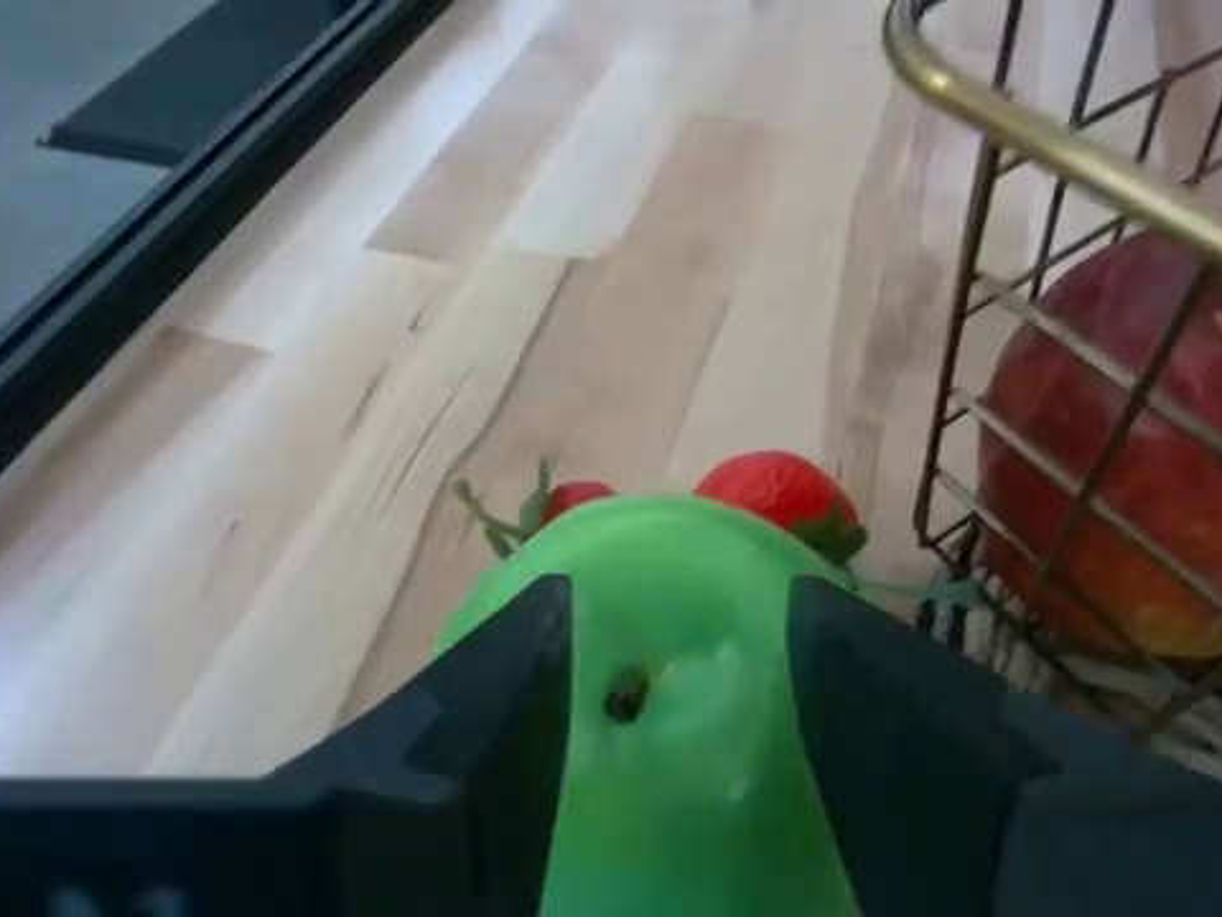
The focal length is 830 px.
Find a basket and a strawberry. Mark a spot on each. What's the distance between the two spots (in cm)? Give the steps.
Basket: pixel (1113, 683), depth ≈ 17.7 cm
Strawberry: pixel (767, 482), depth ≈ 18.2 cm
Difference in the image plane ≈ 8.6 cm
Depth difference = 18.2 - 17.7 = 0.5 cm
Distance = √(difference in the image plane² + depth difference²) = √(8.6² + 0.5²) = 8.6 cm
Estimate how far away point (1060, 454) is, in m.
0.14
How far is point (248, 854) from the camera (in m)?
0.04
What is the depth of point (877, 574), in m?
0.20
